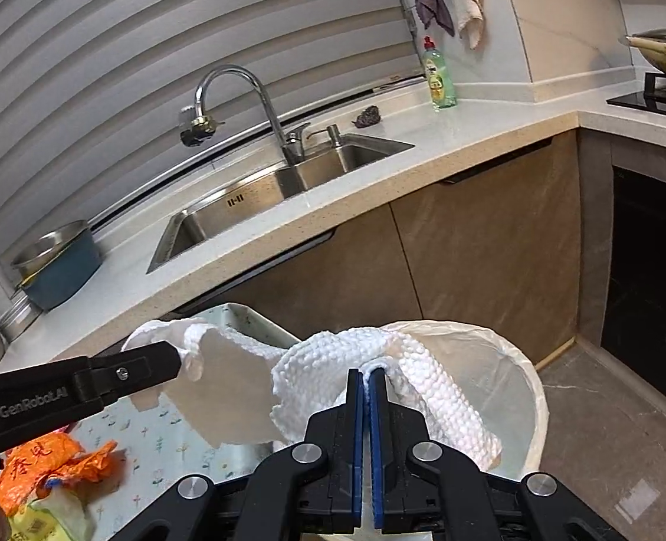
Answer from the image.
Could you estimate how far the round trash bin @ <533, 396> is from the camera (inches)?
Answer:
10.2
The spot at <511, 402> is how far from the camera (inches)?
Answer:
12.6
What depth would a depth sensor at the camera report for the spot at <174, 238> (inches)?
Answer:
32.4
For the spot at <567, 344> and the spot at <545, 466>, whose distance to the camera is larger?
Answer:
spot at <567, 344>
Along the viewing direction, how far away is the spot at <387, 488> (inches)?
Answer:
2.7
